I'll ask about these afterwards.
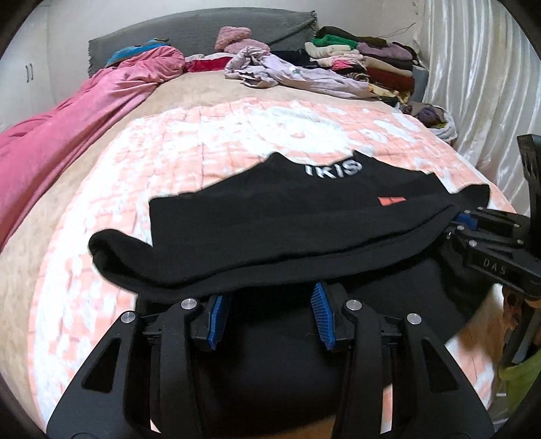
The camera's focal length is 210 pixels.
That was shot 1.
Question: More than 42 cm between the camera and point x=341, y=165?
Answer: no

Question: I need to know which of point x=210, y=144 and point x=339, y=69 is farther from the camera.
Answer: point x=339, y=69

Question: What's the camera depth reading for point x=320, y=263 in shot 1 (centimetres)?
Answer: 13.1 cm

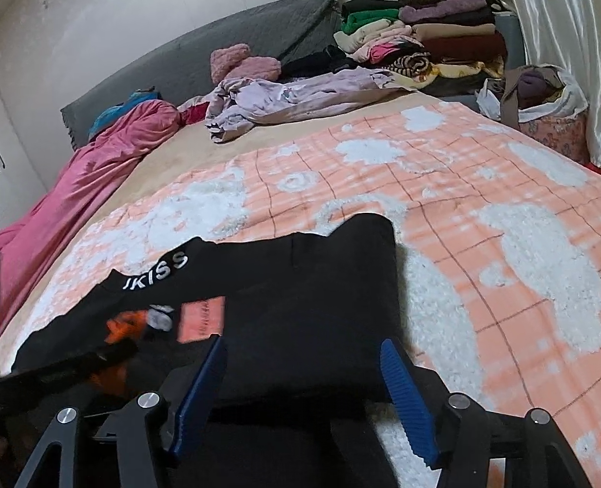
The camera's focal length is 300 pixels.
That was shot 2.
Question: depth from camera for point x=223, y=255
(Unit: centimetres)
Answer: 30.5 cm

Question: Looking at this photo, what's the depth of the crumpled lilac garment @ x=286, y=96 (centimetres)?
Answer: 88.6 cm

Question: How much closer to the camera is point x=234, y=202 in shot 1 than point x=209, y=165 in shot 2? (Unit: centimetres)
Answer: 47.3 cm

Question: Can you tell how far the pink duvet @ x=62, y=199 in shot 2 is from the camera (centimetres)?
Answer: 71.1 cm

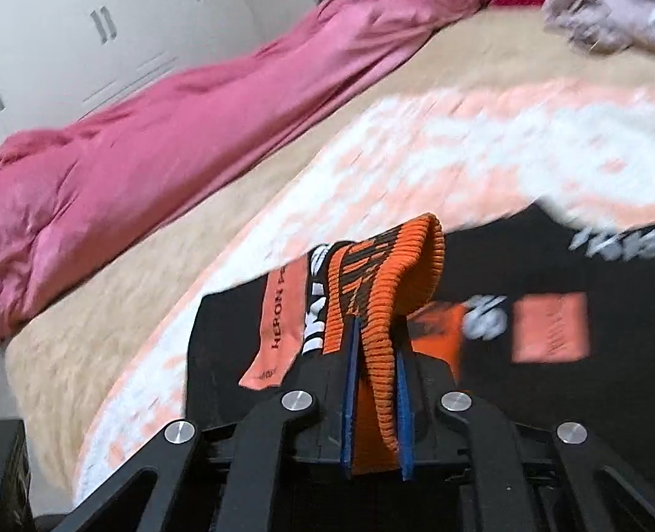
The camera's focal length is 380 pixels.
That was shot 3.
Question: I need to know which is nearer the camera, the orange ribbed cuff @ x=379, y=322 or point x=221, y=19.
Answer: the orange ribbed cuff @ x=379, y=322

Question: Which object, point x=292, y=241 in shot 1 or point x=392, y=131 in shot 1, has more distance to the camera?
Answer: point x=392, y=131 in shot 1

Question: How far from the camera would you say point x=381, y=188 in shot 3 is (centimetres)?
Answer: 41.3 cm

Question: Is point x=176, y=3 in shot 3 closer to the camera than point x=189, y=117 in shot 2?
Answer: no

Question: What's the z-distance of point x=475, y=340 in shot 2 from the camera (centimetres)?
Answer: 15.8 cm

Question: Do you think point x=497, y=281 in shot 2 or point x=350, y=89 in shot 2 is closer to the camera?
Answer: point x=497, y=281 in shot 2

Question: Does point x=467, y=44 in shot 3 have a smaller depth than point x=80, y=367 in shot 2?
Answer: no

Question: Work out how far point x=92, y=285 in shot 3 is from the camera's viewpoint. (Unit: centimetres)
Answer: 54.2 cm

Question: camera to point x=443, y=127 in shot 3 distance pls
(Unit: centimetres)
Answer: 47.1 cm

